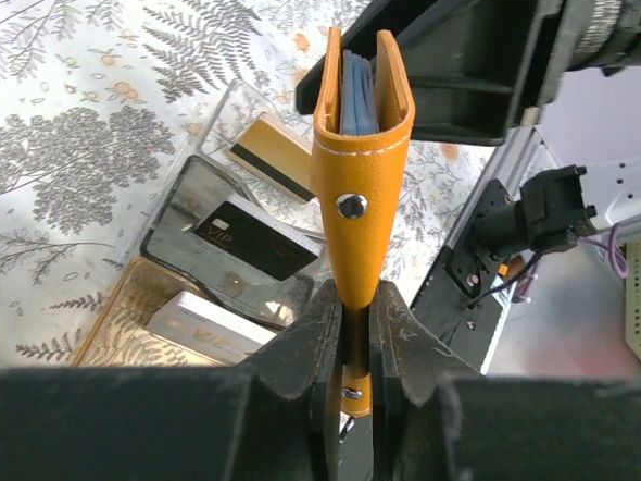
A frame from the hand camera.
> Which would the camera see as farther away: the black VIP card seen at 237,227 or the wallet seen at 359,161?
the black VIP card
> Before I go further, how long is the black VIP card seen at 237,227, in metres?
0.085 m
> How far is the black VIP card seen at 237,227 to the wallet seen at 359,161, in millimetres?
276 mm
